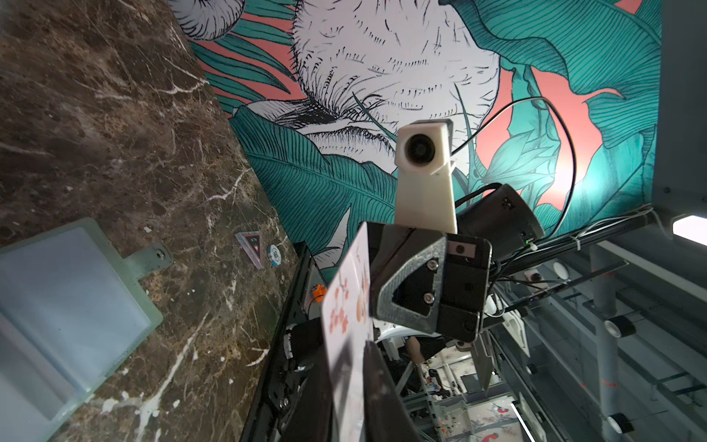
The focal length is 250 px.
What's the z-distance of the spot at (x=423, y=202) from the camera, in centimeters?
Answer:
About 19.8 centimeters.
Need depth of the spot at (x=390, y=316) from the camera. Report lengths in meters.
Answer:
About 0.134 meters.
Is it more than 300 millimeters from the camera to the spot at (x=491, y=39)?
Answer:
Yes.
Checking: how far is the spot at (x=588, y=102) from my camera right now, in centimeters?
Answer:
About 58.9 centimeters.
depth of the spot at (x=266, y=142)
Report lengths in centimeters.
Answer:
About 61.8 centimeters.
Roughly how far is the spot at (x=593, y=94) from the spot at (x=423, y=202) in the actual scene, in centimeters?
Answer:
About 69.6 centimeters.
